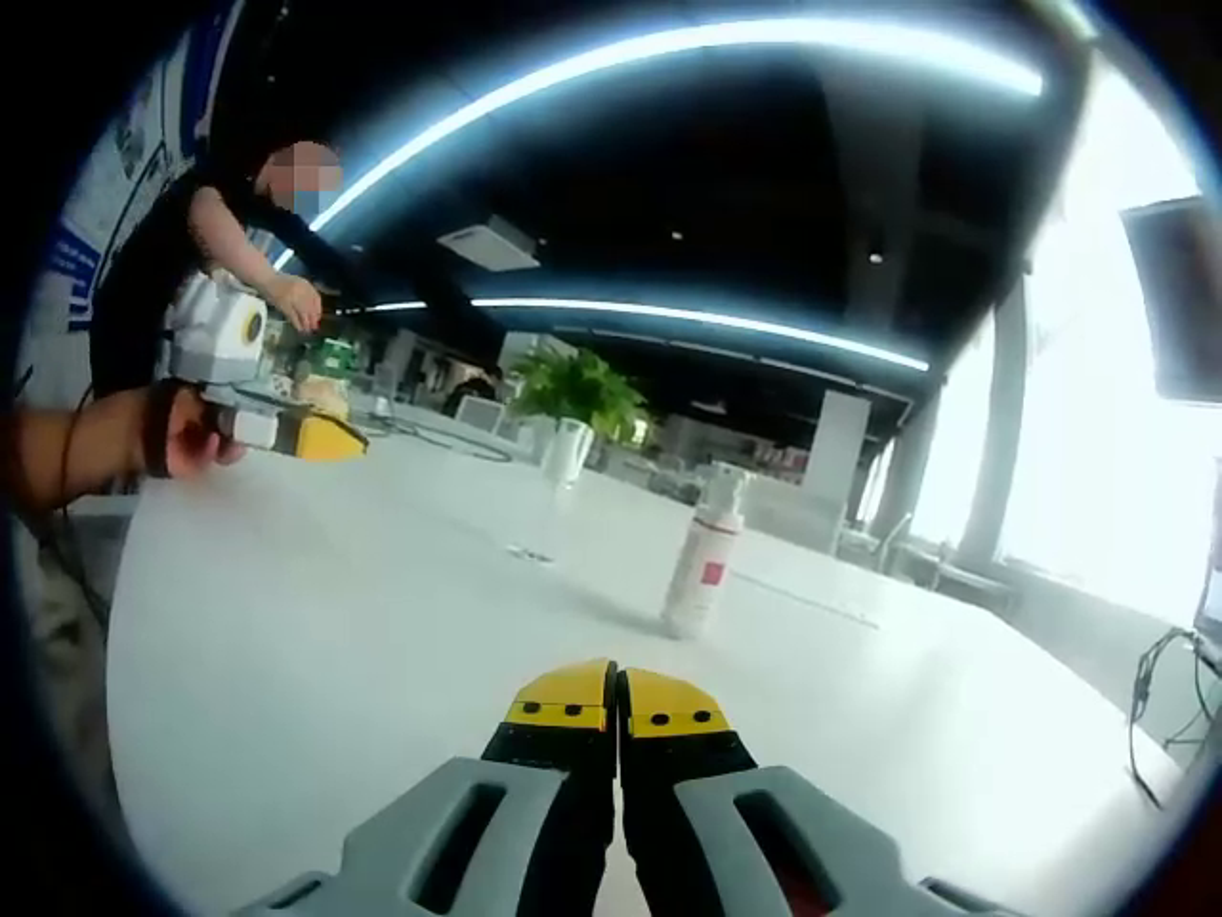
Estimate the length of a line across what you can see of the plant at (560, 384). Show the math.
Physical size ≈ 30.6 cm
Edge pixels: (518, 373), (638, 405)
Size in pixels = √((638 − 518)² + (405 − 373)²) = 124 px
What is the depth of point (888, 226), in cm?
188.0
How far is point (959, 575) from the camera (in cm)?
114.4
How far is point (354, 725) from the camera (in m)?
0.09
